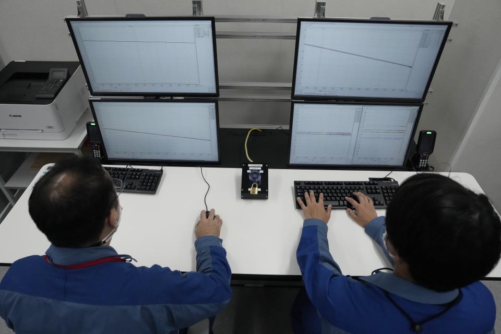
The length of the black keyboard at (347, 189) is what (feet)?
1.3 ft
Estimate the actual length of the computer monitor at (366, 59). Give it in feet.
1.9 ft
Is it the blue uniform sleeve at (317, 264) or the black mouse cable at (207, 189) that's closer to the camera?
The blue uniform sleeve
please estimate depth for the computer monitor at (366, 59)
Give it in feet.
5.2 ft
